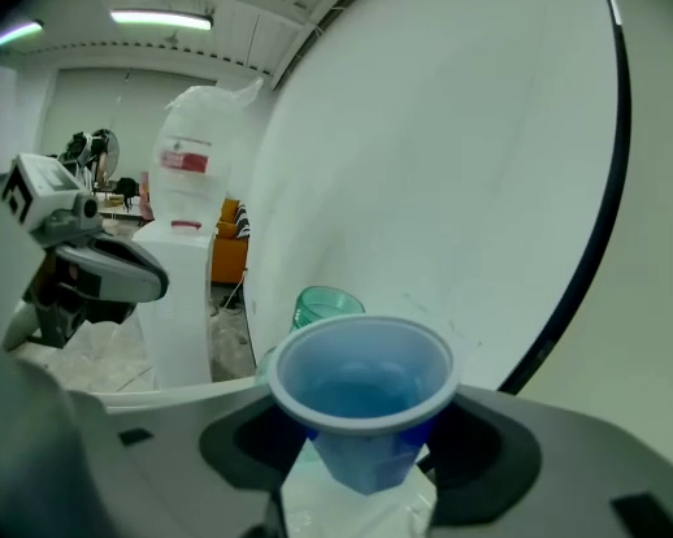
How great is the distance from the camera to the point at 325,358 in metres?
0.098

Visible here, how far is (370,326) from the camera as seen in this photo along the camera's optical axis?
9.9 centimetres

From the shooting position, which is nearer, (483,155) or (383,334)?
(383,334)

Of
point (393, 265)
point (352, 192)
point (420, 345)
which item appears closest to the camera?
point (420, 345)

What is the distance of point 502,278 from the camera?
14.1 cm

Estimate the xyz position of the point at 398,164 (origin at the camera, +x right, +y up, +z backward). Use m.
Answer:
(0.091, 0.162, -0.273)

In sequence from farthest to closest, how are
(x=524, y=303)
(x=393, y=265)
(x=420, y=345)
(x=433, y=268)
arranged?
(x=393, y=265) > (x=433, y=268) > (x=524, y=303) > (x=420, y=345)

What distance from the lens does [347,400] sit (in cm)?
10.0

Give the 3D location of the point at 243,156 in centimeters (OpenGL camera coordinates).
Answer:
(-165.4, 196.8, -311.2)

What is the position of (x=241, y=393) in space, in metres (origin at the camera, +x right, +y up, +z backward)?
(-0.040, -0.049, -0.067)

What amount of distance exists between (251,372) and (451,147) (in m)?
1.329

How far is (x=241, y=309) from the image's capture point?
151.3 cm

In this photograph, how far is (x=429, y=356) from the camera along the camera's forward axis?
0.080 metres

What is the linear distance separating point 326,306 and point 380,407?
0.105m

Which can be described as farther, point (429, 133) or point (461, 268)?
point (429, 133)

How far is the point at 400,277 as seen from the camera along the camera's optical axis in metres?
0.249

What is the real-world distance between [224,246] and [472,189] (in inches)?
70.36

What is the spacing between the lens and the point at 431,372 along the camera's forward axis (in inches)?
3.01

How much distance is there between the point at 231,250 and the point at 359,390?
1784 mm

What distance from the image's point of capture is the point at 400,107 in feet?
0.914

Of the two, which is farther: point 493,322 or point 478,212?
point 478,212

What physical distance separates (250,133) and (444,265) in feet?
13.191

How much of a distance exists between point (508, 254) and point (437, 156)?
0.154 meters
